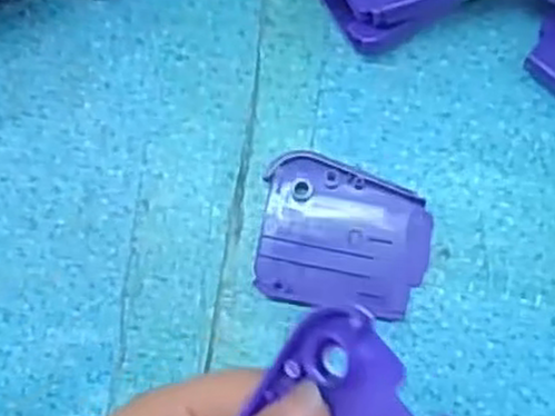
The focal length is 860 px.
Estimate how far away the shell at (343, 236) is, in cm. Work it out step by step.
Edge pixels: (261, 222), (430, 251)
Physical size ≈ 6.3 cm
Size in the image = √((430 - 261)² + (251 - 222)²) = 171 px
Depth = focal length × physical size / size in the image = 860 × 6.3 / 171 = 31.7 cm
